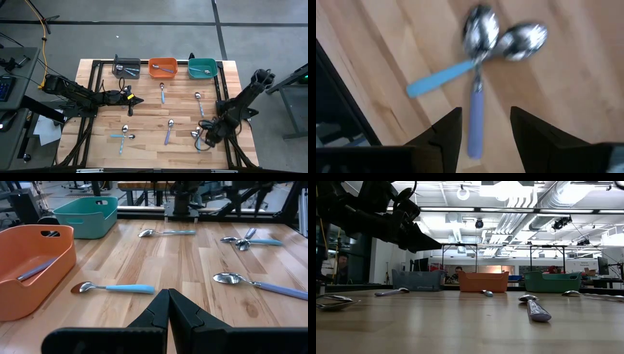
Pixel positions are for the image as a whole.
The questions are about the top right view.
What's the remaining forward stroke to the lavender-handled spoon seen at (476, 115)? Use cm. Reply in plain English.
5.0 centimeters in the pointing direction.

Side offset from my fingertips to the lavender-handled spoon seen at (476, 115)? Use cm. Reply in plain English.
0.7 centimeters to the left.

